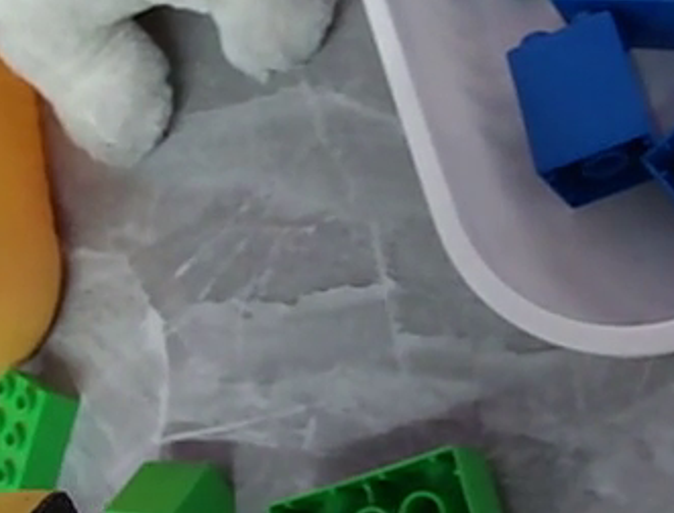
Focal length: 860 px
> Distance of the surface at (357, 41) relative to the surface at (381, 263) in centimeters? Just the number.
8.5
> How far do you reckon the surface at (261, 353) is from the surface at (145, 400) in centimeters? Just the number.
5.6
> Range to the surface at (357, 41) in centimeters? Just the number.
30.3
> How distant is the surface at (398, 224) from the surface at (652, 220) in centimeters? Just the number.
8.2
